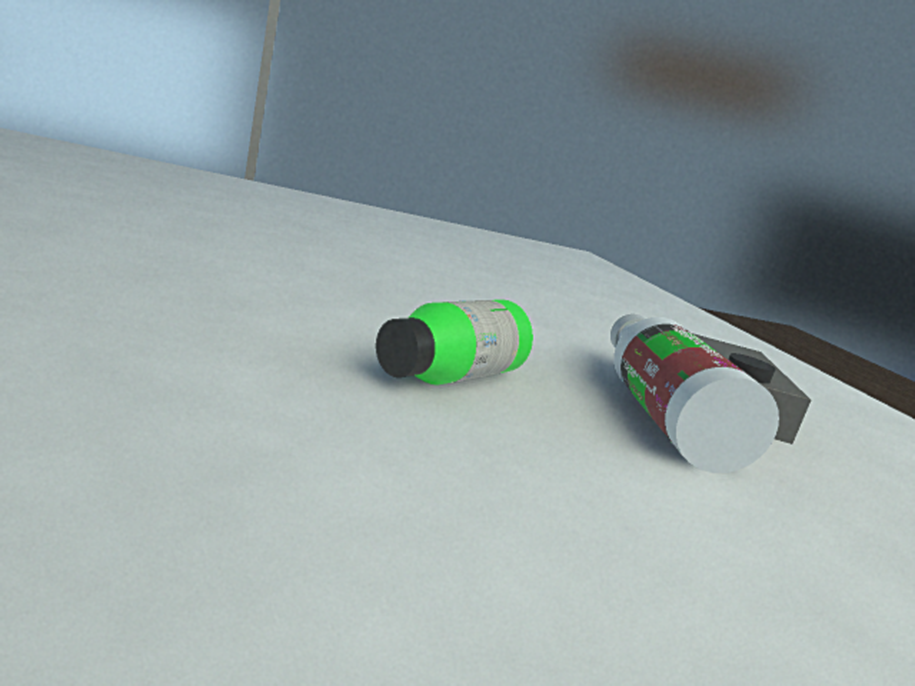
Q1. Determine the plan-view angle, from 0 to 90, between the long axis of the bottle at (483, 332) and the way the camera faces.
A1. 37°

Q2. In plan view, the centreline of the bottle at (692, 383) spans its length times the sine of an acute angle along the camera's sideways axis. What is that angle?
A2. 8°

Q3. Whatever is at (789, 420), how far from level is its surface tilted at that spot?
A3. 90°

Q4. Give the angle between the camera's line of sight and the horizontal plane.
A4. 17°

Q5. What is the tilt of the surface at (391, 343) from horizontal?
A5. 90°

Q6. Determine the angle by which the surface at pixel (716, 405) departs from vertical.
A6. 0°

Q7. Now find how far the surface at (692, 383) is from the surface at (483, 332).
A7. 10.9 cm

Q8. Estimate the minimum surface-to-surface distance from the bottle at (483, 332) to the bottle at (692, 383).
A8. 6.1 cm

